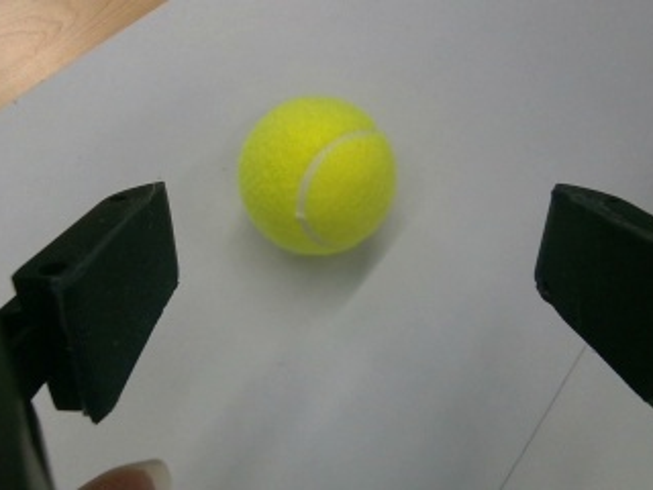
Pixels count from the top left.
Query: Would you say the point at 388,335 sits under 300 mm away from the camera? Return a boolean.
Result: true
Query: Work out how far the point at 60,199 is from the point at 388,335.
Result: ~169 mm
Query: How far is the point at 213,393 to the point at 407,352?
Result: ~85 mm
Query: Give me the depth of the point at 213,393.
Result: ~183 mm
